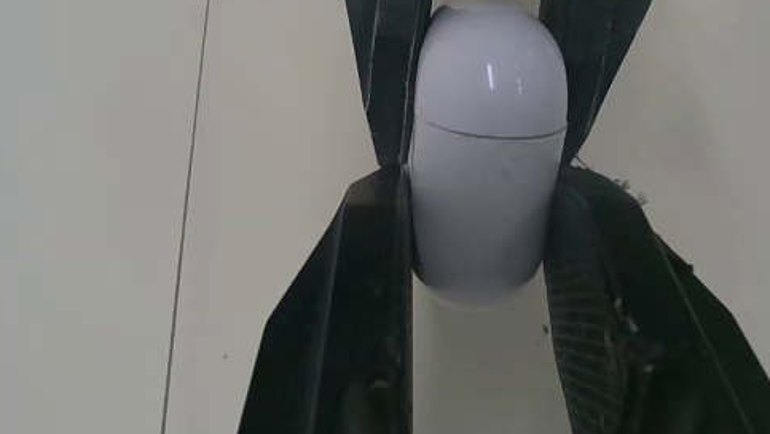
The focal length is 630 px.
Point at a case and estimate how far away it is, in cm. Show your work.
Pixel: (488, 155)
Edge pixels: (411, 143), (560, 157)
Size in pixels = sqrt((560 - 411)**2 + (157 - 143)**2) = 150 px
Physical size ~ 2.0 cm
Distance from the camera = focal length * physical size / size in pixels = 630 * 2.0 / 150 = 8.4 cm
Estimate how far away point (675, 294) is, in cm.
6.6
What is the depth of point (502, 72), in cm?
7.8
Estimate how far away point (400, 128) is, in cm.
9.5
